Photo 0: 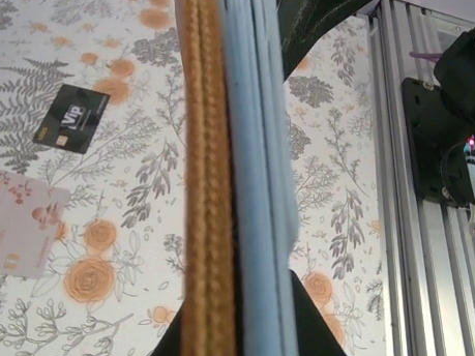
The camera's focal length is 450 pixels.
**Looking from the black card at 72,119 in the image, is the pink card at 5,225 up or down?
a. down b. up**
a. down

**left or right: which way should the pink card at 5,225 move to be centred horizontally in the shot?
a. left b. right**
b. right

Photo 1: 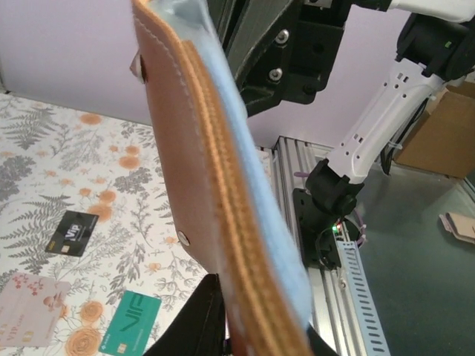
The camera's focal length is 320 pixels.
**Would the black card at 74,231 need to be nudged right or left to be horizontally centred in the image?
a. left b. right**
b. right

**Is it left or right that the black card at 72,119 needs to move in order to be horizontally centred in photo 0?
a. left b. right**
b. right

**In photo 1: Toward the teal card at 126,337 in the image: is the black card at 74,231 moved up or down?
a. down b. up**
a. down

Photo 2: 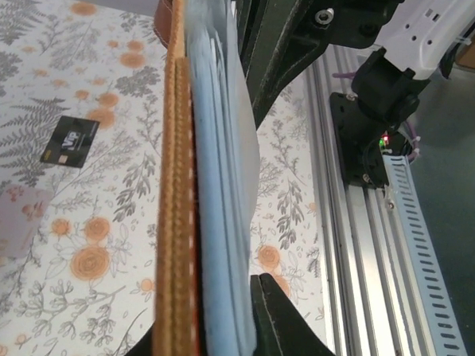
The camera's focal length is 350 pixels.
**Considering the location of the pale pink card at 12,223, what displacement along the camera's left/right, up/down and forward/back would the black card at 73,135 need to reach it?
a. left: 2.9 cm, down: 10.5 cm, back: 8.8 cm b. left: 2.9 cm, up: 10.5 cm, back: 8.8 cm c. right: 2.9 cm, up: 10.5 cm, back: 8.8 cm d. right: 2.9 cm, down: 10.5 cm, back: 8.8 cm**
a. left: 2.9 cm, down: 10.5 cm, back: 8.8 cm

